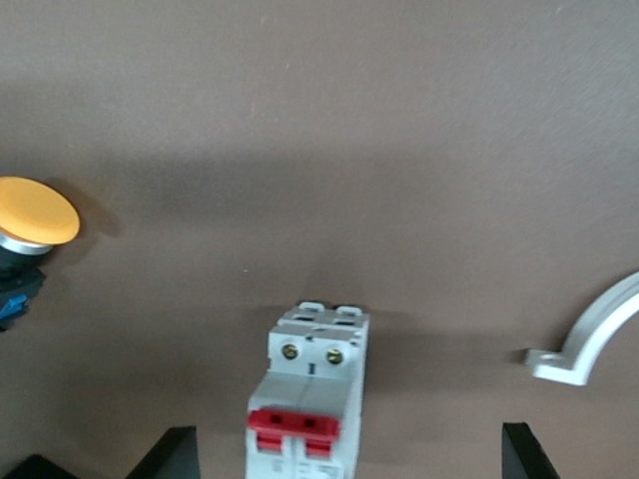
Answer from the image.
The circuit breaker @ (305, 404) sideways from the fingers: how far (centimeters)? My estimate is 1.8 cm left.
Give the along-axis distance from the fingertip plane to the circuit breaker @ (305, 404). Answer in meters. Still 0.024 m.
